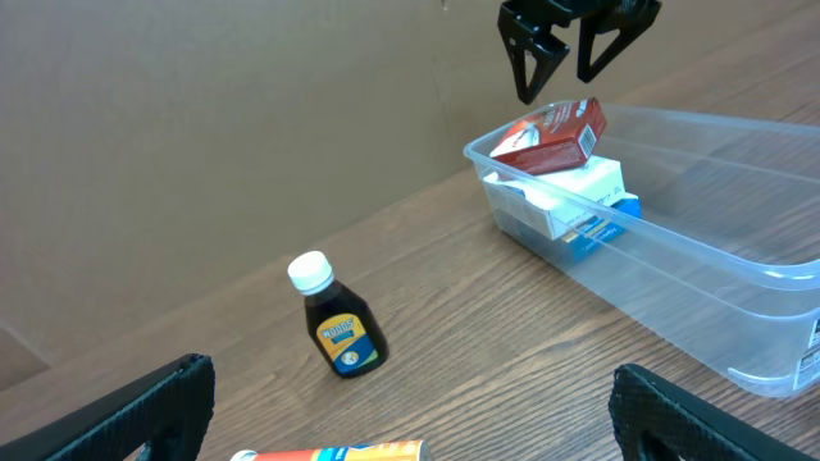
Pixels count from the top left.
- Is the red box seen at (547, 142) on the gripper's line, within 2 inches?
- no
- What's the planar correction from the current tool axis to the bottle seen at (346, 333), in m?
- 0.051 meters to the left, then 0.143 meters down
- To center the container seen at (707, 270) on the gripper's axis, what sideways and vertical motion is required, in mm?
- 149 millimeters to the right, then 36 millimeters down
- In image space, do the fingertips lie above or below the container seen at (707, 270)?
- below
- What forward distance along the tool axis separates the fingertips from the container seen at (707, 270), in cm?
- about 10.7 centimeters
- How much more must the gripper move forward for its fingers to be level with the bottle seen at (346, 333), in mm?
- about 187 millimeters
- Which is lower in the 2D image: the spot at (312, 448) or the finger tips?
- the spot at (312, 448)
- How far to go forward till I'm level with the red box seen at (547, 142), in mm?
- about 278 millimeters
